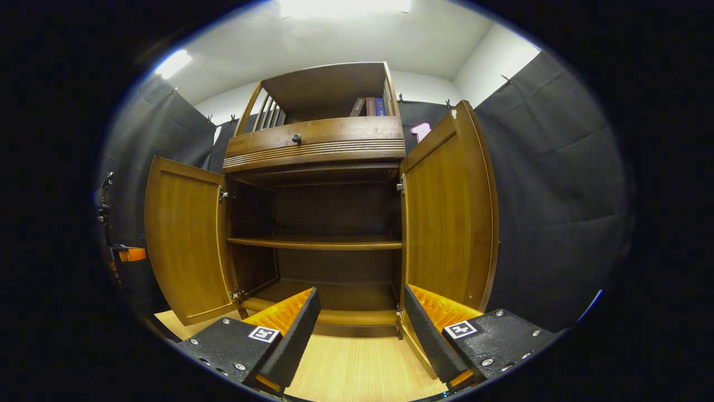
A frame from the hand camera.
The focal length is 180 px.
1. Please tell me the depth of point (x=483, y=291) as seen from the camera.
13.4 cm
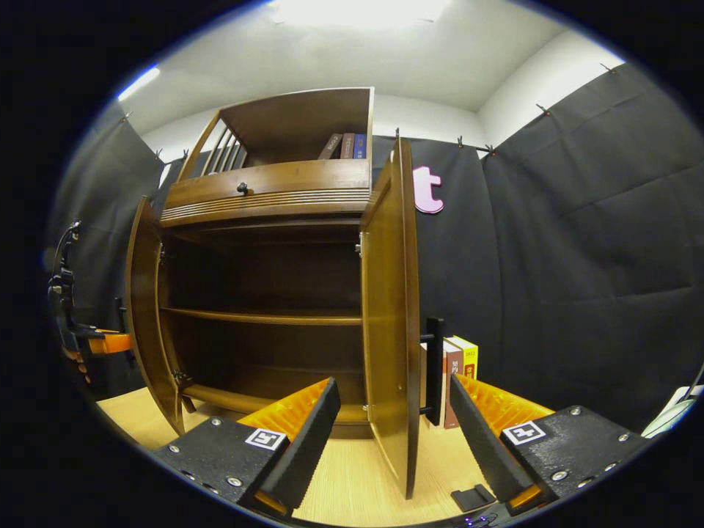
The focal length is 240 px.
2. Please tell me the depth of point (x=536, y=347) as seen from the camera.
70.0 cm
